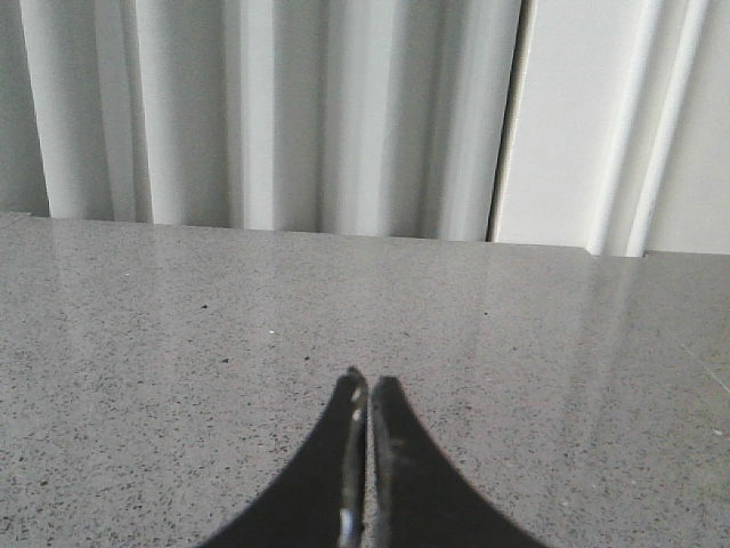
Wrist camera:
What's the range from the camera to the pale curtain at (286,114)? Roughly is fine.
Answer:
Close to 65 cm.
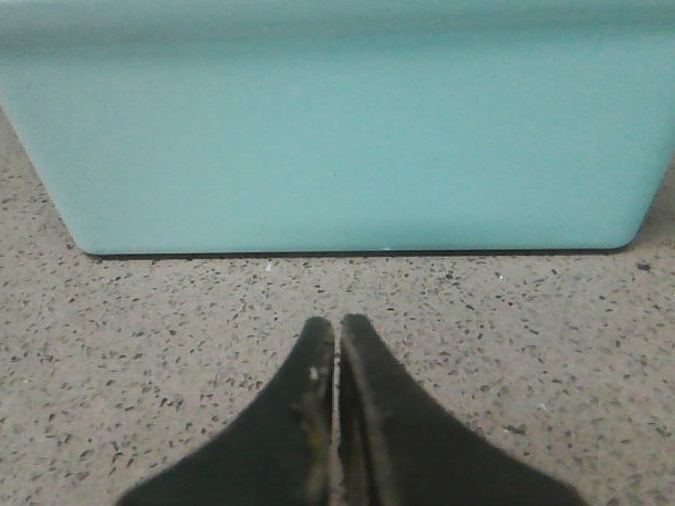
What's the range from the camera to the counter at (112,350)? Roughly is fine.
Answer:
Close to 19 cm.
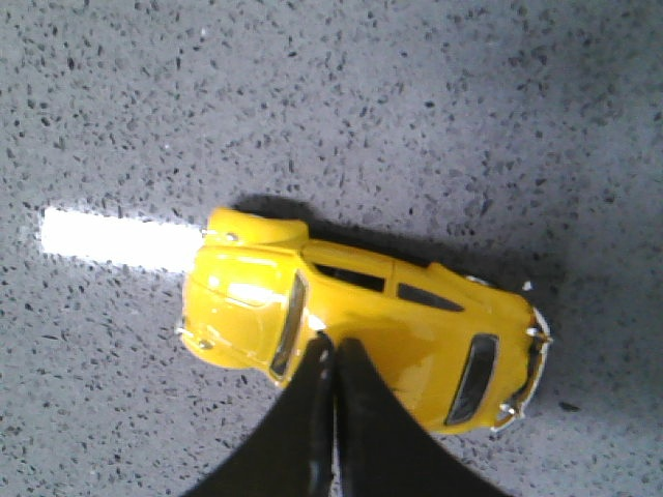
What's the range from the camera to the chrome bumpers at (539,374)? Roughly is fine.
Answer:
Close to 15 cm.
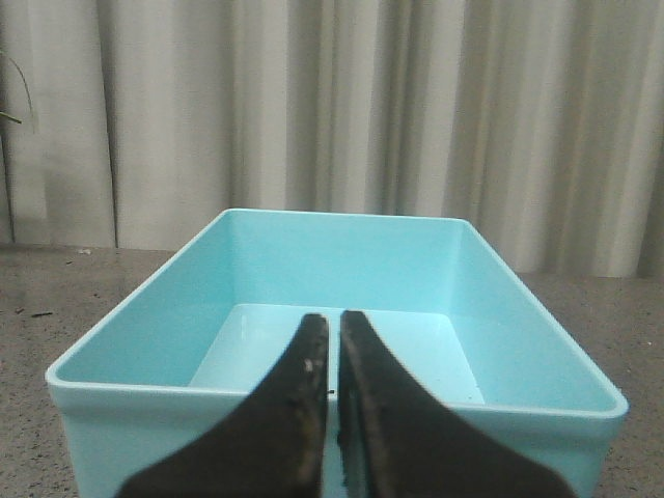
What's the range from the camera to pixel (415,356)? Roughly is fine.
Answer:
Close to 43 cm.
